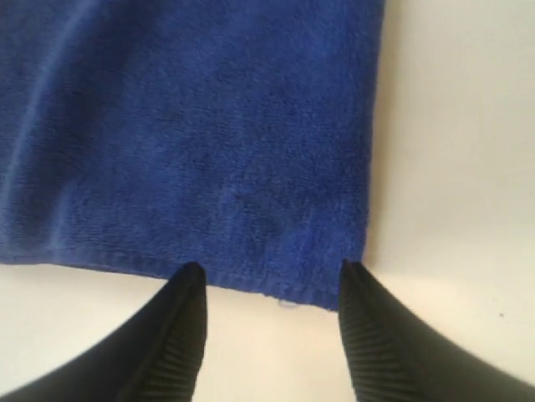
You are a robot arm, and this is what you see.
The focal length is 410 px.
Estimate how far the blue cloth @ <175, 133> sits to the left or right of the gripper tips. Left by 3.9 centimeters.
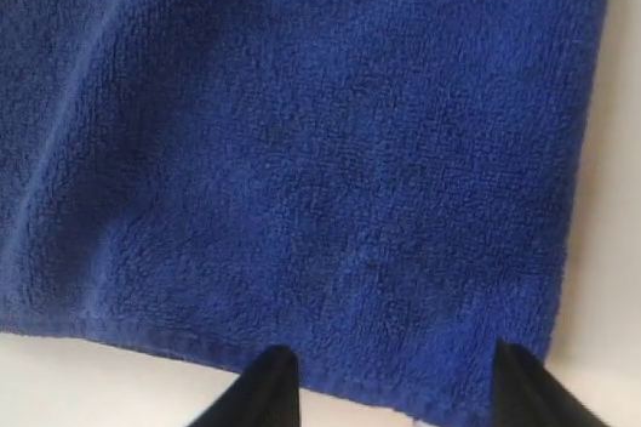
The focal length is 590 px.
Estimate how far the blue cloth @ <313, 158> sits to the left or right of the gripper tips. Left by 2.2 centimeters.
